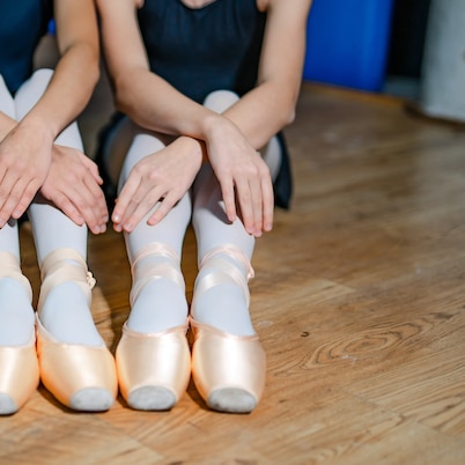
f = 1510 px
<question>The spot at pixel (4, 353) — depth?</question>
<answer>About 153 centimetres</answer>
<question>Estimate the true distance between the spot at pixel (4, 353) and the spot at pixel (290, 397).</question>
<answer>About 31 centimetres</answer>
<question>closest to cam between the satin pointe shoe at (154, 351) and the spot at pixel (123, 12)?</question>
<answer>The satin pointe shoe at (154, 351)</answer>
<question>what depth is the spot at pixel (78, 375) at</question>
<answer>About 153 centimetres</answer>
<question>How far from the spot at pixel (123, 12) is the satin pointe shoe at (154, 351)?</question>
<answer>About 55 centimetres</answer>
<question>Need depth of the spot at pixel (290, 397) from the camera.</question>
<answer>About 158 centimetres</answer>
